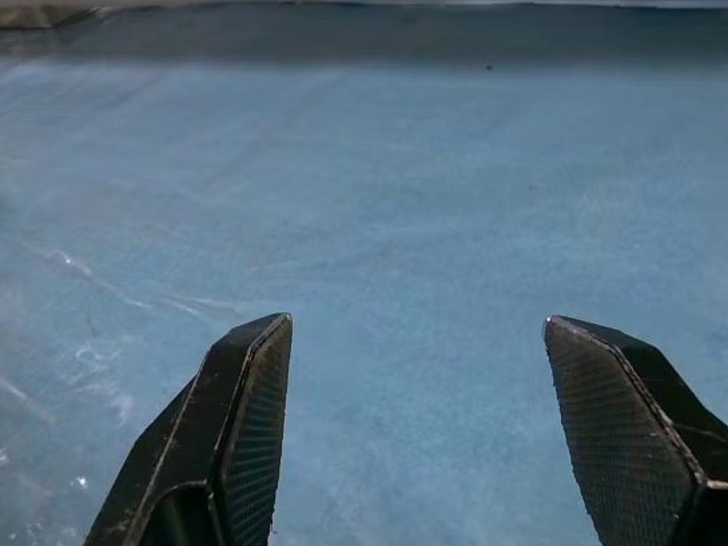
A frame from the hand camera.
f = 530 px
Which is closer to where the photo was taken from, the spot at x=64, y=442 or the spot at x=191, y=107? the spot at x=64, y=442
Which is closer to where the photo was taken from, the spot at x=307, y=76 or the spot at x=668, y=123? the spot at x=668, y=123
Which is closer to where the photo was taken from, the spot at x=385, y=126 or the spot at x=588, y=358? the spot at x=588, y=358
